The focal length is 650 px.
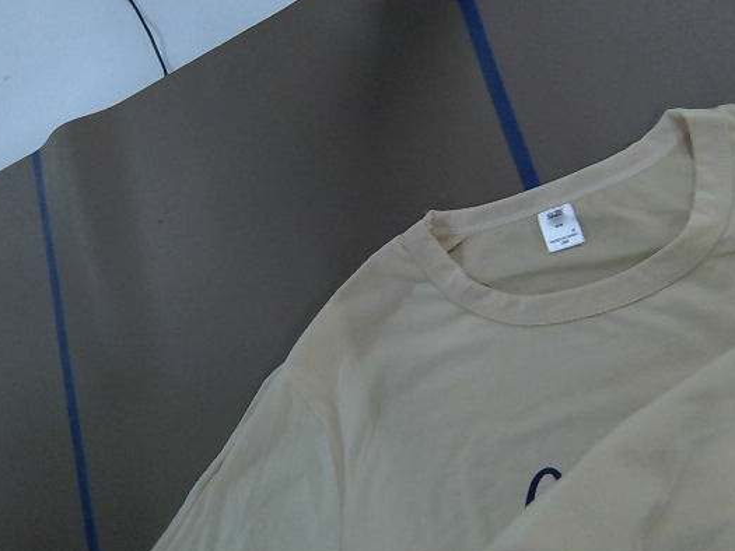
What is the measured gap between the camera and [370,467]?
40.7 centimetres

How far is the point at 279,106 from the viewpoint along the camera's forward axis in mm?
474

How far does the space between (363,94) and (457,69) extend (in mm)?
68

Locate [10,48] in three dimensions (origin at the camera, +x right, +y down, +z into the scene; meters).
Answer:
(-0.429, -0.274, 0.779)

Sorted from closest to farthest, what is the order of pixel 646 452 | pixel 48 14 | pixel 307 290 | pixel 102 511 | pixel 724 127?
pixel 646 452
pixel 724 127
pixel 307 290
pixel 102 511
pixel 48 14

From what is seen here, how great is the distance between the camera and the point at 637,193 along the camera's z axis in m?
0.359

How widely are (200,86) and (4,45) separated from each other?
17.06 inches

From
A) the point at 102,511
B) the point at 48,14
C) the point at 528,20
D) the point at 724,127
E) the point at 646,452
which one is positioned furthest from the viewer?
the point at 48,14

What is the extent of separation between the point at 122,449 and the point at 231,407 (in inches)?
4.05

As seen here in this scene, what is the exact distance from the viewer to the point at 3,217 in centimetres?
58.6

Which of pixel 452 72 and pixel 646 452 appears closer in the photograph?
pixel 646 452

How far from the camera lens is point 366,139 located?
439mm

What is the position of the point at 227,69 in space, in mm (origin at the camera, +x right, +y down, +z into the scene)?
(-108, -160, 499)

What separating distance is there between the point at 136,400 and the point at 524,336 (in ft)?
0.969

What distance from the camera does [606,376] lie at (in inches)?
13.92

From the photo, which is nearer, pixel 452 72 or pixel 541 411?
pixel 541 411

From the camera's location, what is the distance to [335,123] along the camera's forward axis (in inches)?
17.76

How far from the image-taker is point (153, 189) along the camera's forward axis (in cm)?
51.5

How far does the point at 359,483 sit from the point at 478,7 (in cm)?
31.5

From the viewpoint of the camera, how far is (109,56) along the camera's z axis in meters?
0.705

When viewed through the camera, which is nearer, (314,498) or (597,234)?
(597,234)

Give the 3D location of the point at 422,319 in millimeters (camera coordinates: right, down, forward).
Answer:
(34, 28, 405)

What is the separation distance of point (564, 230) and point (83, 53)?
59.8 centimetres
